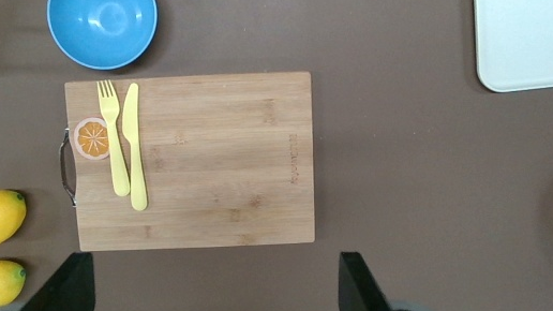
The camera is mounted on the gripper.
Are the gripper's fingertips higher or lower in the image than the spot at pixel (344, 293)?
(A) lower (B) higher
B
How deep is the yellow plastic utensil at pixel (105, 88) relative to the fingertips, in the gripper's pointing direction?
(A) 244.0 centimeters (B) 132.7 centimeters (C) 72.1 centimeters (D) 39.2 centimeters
D
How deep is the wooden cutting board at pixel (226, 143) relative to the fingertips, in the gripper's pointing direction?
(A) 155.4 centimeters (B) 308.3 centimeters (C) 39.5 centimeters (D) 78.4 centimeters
C
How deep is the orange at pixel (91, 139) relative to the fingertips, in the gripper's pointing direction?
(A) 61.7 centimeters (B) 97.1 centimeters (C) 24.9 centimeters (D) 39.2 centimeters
D
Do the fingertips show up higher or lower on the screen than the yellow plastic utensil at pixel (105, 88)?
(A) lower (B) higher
A
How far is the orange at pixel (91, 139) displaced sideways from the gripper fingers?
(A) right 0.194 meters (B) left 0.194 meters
B
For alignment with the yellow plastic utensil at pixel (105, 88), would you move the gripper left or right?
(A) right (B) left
B
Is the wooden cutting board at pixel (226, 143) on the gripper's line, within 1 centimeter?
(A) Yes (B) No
B
